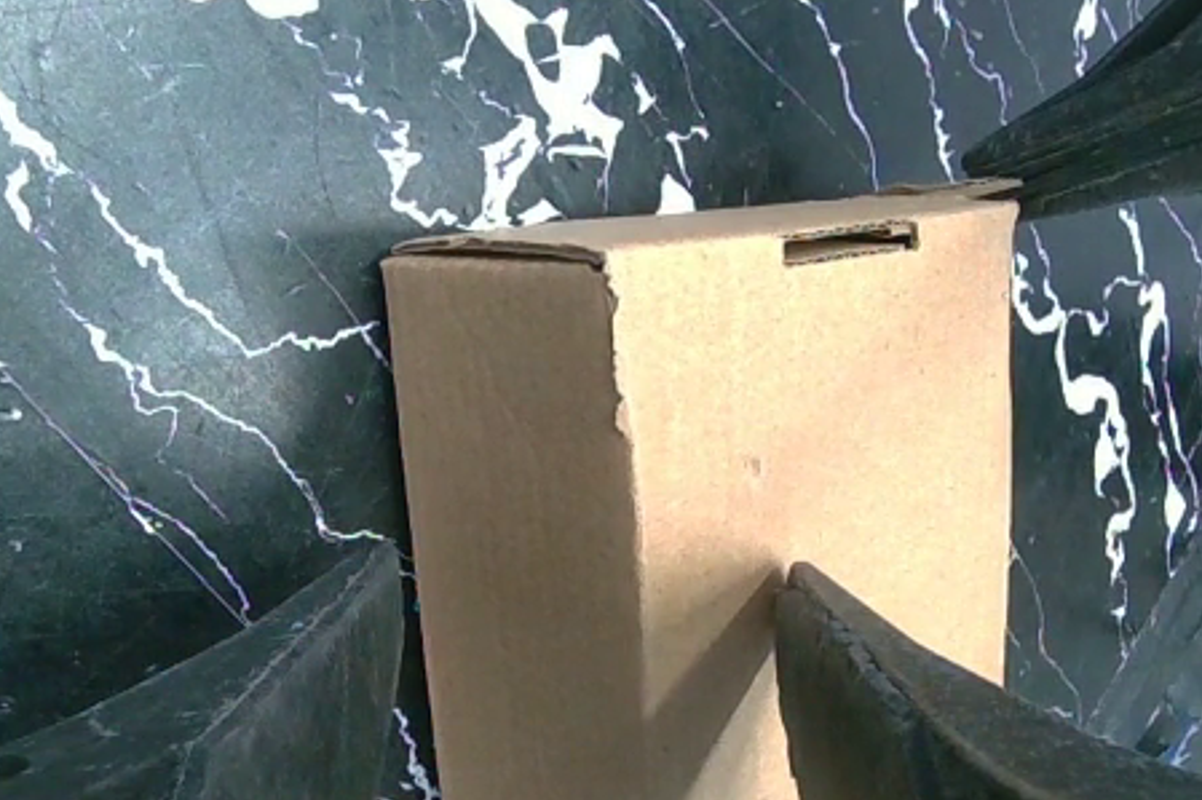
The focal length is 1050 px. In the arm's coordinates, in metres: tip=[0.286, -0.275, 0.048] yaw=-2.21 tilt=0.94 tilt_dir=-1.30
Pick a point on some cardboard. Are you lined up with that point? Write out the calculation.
Cardboard: at (670, 408)
Spot straight below the gripper: (580, 587)
Gap right in the picture ≈ -0.003 m
Gap up in the picture ≈ 0.028 m
Picture right, in the arm's axes = (cos(yaw), sin(yaw)) = (cos(-2.21), sin(-2.21)) = (-0.597, -0.803)
Picture up, in the arm's axes = (-sin(yaw), cos(yaw)) = (0.803, -0.597)
Move = gap right × picture right + gap up × picture up = -0.003 × (-0.597, -0.803) + 0.028 × (0.803, -0.597) = (0.024, -0.014) m
Target = tip + move = (0.286, -0.275) + (0.024, -0.014) = (0.310, -0.289) m
Length of the move = √(0.024² + (-0.014)²) = 0.028 m
Lined up (within 0.02 m)? 0.028 ≥ 0.02, so no
